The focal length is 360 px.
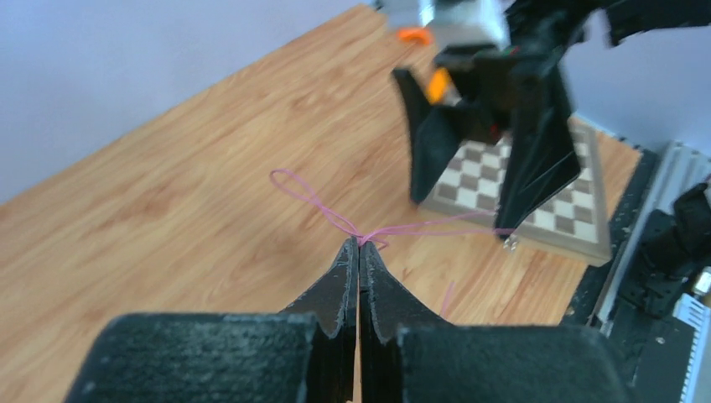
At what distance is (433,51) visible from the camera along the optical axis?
0.810m

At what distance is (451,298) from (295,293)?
0.212 m

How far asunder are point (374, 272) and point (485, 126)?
9.14 inches

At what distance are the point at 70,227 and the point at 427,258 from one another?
0.506 m

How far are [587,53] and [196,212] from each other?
78.7 cm

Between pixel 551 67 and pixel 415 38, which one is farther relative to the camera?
pixel 415 38

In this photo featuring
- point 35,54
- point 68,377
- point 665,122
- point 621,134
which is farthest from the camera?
point 621,134

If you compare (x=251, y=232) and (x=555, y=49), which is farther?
(x=251, y=232)

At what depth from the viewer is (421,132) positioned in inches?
12.41

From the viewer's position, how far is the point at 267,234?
52.6 centimetres

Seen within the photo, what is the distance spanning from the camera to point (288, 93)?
692mm

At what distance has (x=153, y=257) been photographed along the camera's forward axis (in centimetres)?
49.0

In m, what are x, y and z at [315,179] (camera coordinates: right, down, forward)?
(-0.075, -0.041, 0.587)

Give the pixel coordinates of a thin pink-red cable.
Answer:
[312, 199]

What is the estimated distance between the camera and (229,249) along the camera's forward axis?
50.7 cm

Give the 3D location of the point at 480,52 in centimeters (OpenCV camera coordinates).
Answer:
(8.2, -10.6, 25.2)

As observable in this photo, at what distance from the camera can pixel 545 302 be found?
0.507 metres

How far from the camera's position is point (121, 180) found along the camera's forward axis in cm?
55.1
